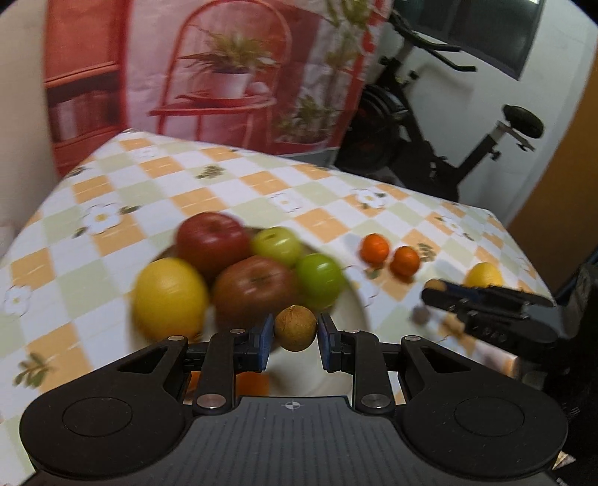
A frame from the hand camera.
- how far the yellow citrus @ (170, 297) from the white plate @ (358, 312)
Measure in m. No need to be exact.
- They're about 0.16 metres apart.
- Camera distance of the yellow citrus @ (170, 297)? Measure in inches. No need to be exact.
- Around 7 inches.
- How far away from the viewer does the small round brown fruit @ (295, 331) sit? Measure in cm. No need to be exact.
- It's 14 centimetres away.
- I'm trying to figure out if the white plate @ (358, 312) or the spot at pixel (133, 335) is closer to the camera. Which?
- The spot at pixel (133, 335) sits closer.
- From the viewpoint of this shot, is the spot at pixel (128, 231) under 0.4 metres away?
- Yes
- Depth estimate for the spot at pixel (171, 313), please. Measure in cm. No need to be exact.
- That's 17 centimetres.
